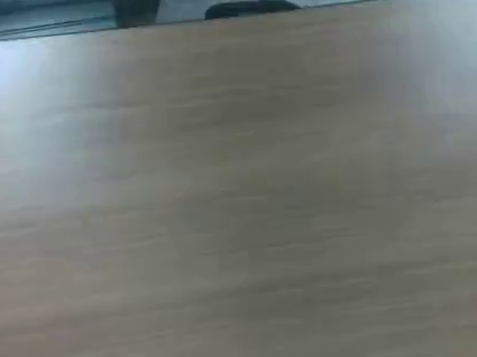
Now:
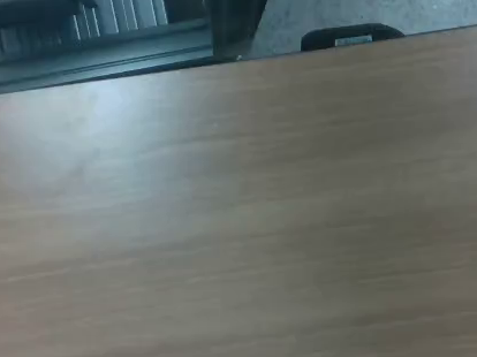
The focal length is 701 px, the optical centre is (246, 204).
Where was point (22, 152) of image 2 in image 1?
out of view
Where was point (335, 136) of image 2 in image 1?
[234, 106]
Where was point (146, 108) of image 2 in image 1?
[38, 73]
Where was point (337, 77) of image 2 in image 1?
[235, 47]
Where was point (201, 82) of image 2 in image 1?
[96, 47]
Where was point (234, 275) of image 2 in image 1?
[132, 246]
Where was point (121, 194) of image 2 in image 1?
[12, 161]
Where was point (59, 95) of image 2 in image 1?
out of view
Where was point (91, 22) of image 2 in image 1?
out of view
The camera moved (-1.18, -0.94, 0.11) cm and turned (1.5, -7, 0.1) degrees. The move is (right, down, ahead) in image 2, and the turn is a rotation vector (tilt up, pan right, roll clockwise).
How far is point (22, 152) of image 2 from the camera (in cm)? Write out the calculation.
In image 1: out of view, so can't triangulate
Estimated depth: about 54.0 cm
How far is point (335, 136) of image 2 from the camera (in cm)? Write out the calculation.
In image 1: (234, 106)
Lens distortion: small
Corrected for the turn = (234, 106) rotated by (-1.5, 7, -0.1) degrees = (320, 124)
Parallax in x = 320 - 335 = -15 px
Pixels from centre = 320 - 246 = 74 px
Depth = (focal length * move right - pixels from centre * move ahead) / parallax = (701 * (-1.18) - 74 * 0.11) / (-15) = (-827.18 - 8.14) / (-15) = -835.32 / (-15) = 55.7 cm
